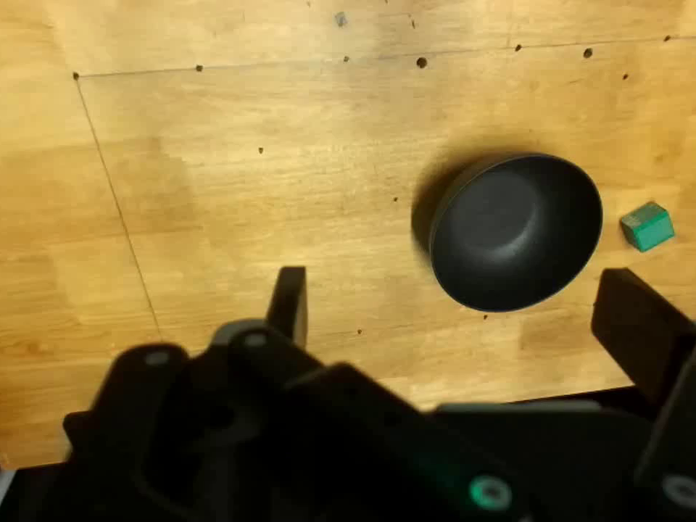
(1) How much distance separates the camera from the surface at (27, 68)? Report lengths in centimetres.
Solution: 44.4 cm
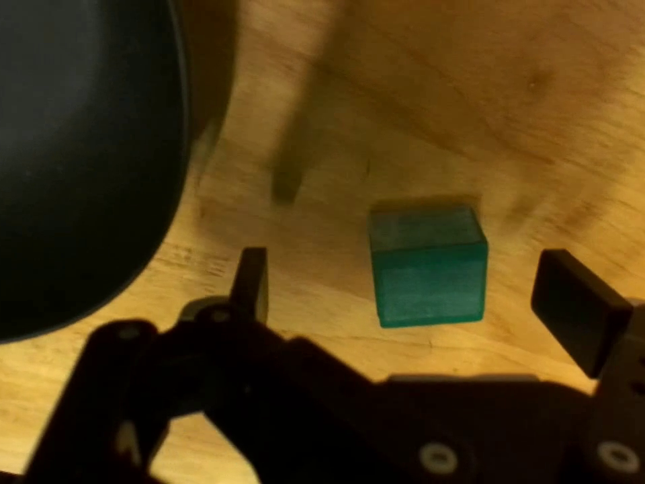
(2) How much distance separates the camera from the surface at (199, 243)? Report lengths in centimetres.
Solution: 19.9 cm
